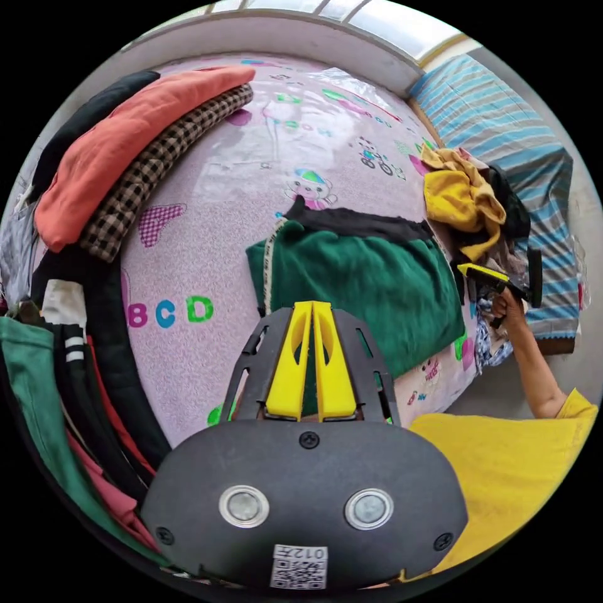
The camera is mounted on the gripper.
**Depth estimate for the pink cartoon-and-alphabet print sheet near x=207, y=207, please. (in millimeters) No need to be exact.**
About 269 millimeters

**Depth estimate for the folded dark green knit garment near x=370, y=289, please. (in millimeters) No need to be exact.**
About 318 millimeters

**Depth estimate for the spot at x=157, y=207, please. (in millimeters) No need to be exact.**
About 240 millimeters

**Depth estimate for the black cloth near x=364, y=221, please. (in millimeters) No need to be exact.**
About 358 millimeters

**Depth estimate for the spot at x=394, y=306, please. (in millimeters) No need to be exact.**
About 334 millimeters

